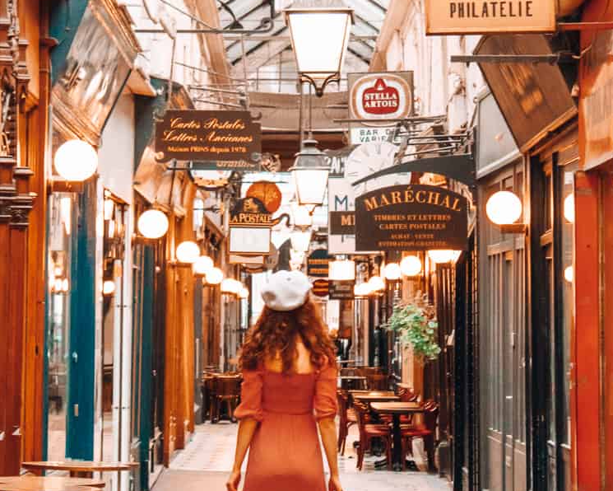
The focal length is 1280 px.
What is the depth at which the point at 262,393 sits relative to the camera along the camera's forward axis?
678cm

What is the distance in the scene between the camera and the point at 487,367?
529 inches

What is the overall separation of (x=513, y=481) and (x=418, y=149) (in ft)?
23.6

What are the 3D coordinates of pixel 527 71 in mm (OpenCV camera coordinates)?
(1778, -1403, 10259)

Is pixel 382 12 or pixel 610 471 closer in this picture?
pixel 610 471

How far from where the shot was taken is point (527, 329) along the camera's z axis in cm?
1088

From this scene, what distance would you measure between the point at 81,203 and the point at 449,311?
7.26m

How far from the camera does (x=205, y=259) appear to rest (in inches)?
868

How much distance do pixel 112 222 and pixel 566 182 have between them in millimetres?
4782

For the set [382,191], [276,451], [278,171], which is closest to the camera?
[276,451]

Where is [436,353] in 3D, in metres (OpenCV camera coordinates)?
(1.76, 1.45, 17.24)

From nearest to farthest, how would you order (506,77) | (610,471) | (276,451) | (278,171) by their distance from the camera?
1. (276,451)
2. (610,471)
3. (506,77)
4. (278,171)

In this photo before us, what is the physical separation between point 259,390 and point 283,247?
4456 cm

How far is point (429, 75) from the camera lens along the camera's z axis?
803 inches

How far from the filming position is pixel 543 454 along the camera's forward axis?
10630mm

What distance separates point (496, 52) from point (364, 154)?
739cm

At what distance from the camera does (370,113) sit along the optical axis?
17.7m

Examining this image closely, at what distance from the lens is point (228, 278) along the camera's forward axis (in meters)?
33.7

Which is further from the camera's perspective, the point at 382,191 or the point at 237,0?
the point at 237,0

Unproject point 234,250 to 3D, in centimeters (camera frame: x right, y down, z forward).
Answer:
(-147, 9, 2586)

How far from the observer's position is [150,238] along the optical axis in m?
14.1

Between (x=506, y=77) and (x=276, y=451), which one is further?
(x=506, y=77)

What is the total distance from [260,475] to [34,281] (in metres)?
2.70
